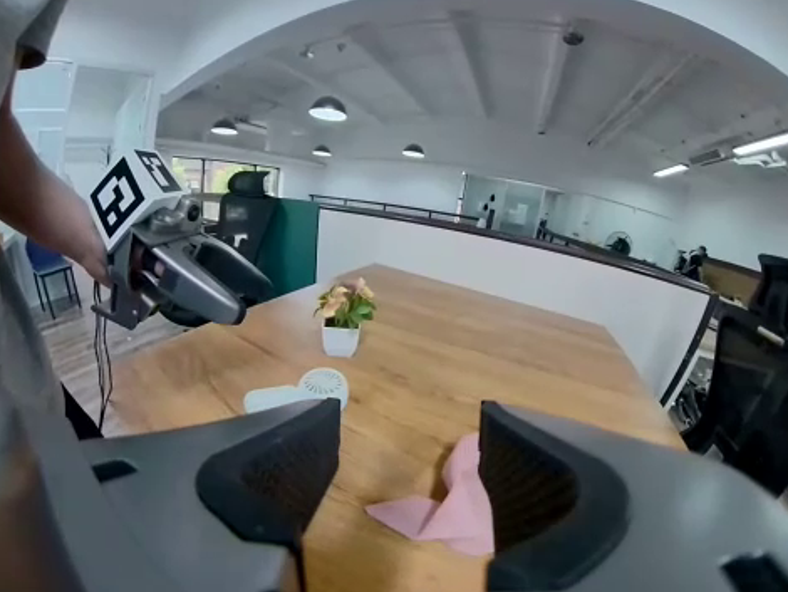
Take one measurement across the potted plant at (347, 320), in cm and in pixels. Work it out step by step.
Physical size ≈ 12.6 cm
Opposite edges: (339, 284), (355, 349)
Size in the image = √((355 − 339)² + (349 − 284)²) = 67 px
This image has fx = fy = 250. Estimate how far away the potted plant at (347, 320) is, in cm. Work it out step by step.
Depth = focal length × physical size / size in the image = 250 × 12.6 / 67 = 47.0 cm
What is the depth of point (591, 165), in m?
4.86
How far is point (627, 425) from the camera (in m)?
0.36
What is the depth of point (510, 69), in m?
3.28
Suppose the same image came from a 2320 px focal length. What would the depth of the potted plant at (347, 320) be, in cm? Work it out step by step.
Depth = focal length × physical size / size in the image = 2320 × 12.6 / 67 = 436.3 cm
